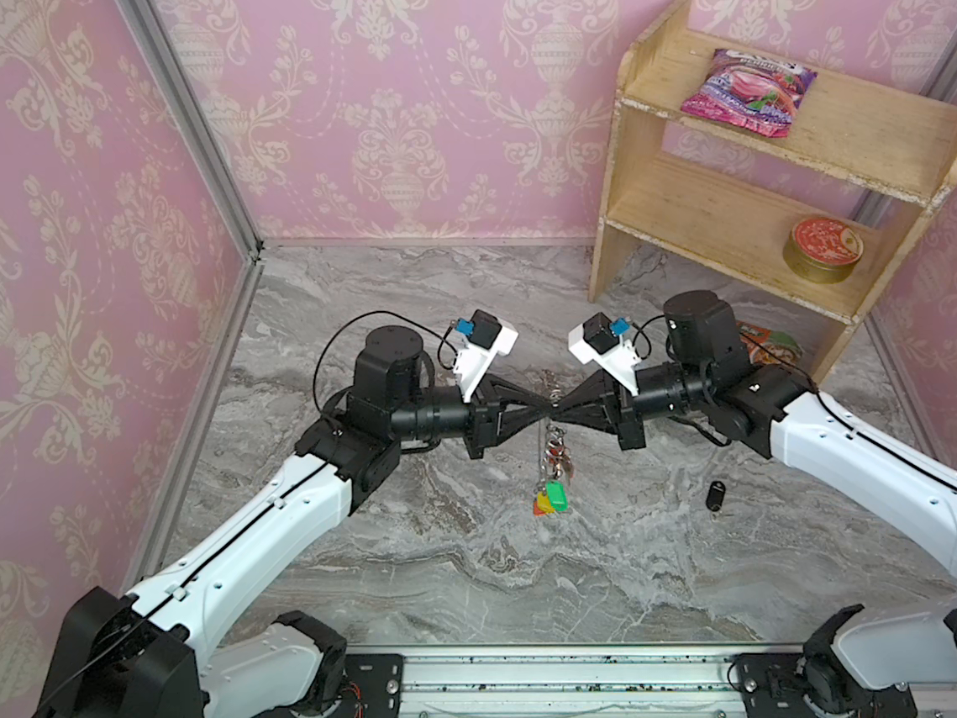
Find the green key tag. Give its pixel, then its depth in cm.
(557, 498), 72.9 cm
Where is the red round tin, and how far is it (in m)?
(817, 250), 0.876 m
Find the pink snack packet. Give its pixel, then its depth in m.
(760, 95), 0.759 m
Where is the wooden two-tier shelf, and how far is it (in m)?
(914, 139), 0.750 m
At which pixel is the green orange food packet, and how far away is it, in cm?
(770, 346), 105.4 cm
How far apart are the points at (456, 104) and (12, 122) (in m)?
0.59
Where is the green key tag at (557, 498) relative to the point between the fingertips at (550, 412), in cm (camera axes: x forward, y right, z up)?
0.4, 0.8, -10.2
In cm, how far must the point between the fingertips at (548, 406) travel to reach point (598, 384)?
7.0
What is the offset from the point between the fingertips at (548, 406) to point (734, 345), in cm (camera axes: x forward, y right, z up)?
-9.0, 18.4, 7.7
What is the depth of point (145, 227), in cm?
93.4
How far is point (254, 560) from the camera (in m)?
0.47
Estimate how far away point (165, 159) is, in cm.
99.1
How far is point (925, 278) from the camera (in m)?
1.05
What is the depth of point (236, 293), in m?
1.22
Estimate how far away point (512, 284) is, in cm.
116.6
